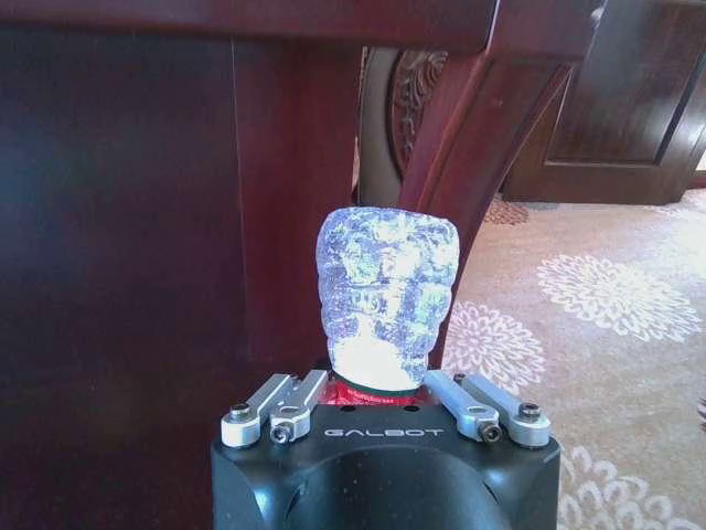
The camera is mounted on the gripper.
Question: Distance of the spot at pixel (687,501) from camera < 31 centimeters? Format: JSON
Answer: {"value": false}

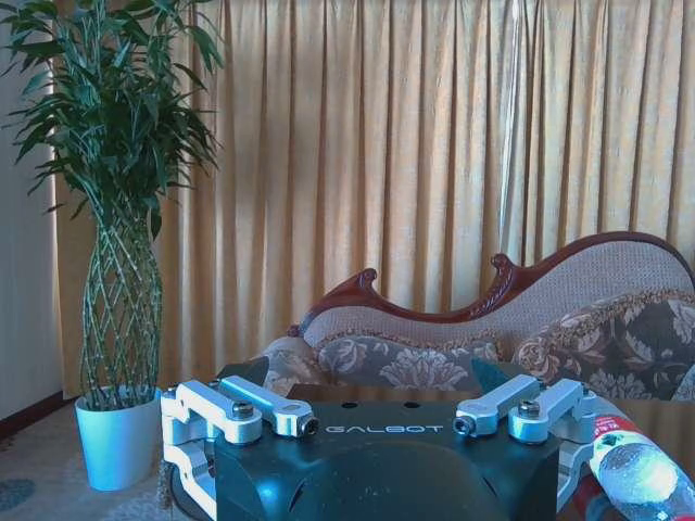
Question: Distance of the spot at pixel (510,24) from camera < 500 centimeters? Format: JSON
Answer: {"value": true}

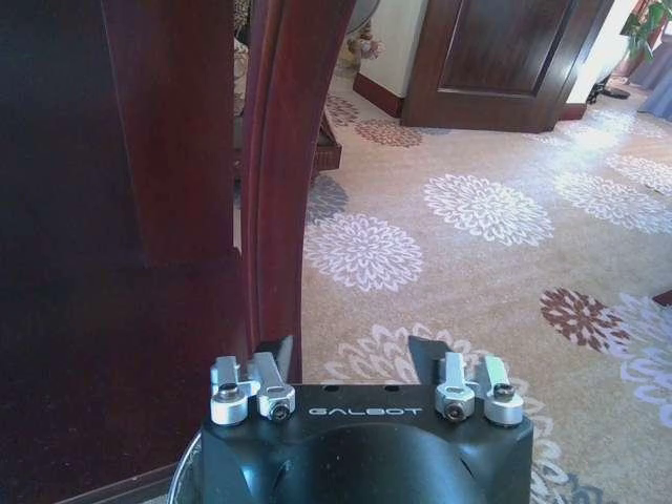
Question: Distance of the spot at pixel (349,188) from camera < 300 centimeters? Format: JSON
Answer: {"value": true}

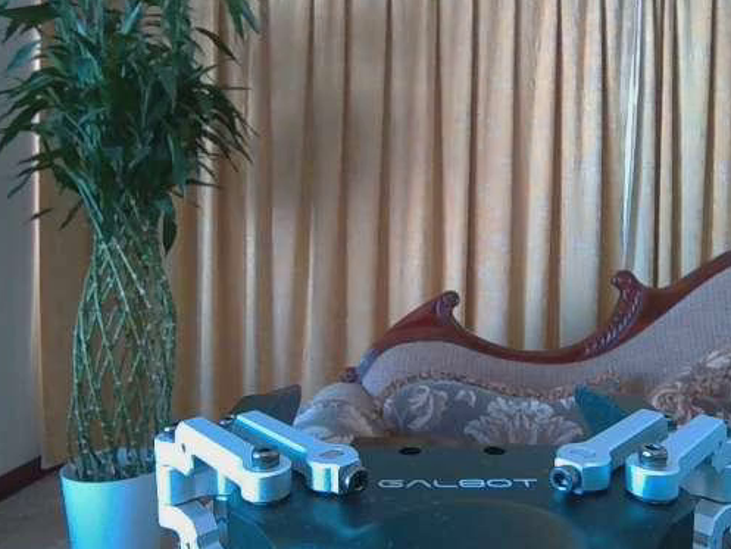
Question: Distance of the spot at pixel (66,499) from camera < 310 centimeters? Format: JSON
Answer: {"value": true}

